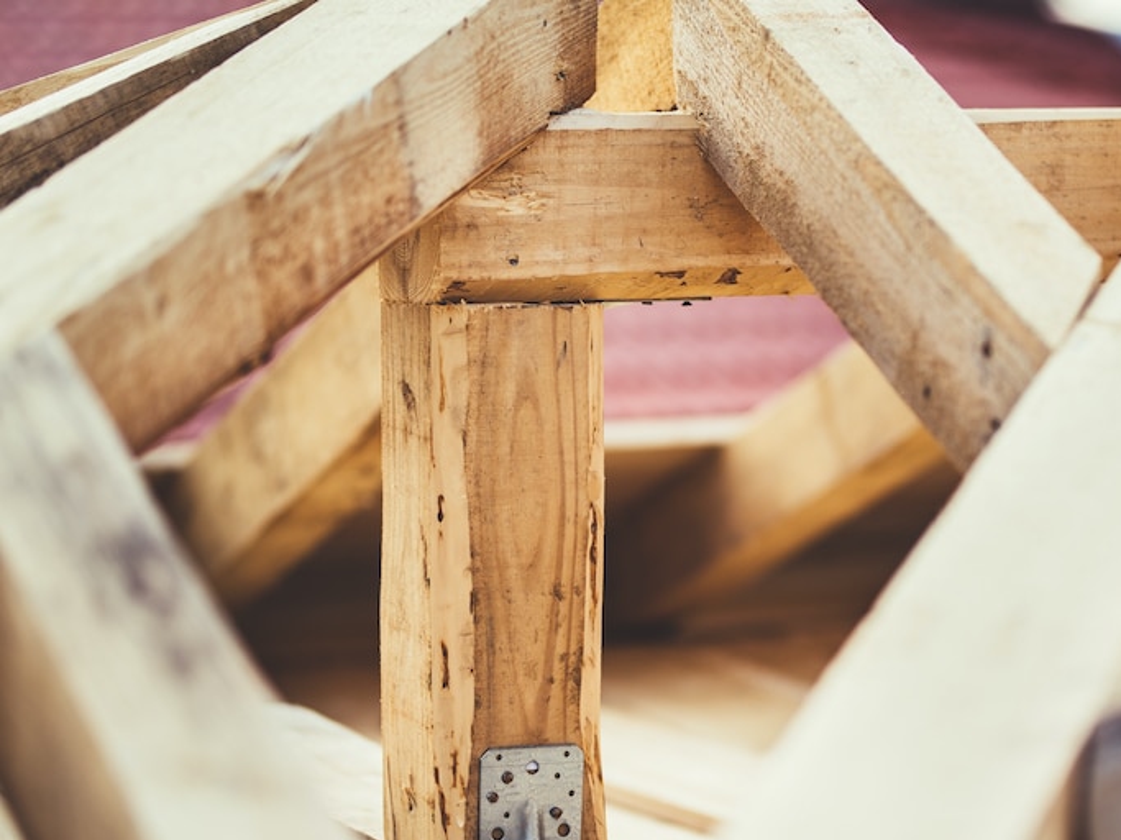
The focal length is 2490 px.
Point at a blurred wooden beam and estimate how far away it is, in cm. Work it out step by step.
Pixel: (289, 453)
Edges: (214, 584), (375, 266)
Span in pixels = √((375 − 214)² + (584 − 266)²) = 356 px
Actual span ≈ 33.2 cm
Distance = focal length × actual span ÷ span in pixels = 2490 × 33.2 ÷ 356 = 232.2 cm
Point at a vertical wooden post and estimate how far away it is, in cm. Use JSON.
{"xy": [486, 560], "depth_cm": 154.9}
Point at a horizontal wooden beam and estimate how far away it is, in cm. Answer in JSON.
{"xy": [706, 233], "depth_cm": 154.4}
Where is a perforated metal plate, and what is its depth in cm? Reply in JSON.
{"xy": [535, 824], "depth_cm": 158.3}
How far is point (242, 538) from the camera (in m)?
2.389
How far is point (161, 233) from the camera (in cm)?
117.1
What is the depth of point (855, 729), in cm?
104.4
